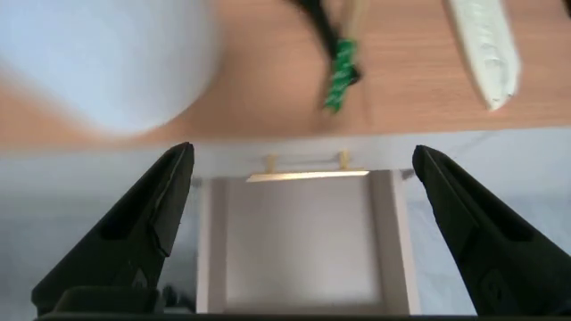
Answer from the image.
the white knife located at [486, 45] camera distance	0.268 m
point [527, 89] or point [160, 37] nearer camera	point [160, 37]
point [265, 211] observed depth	0.640 m
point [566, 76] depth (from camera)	0.266 m
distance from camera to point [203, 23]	0.224 m
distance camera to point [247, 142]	0.258 m
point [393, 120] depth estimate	0.257 m
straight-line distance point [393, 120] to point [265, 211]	0.433 m
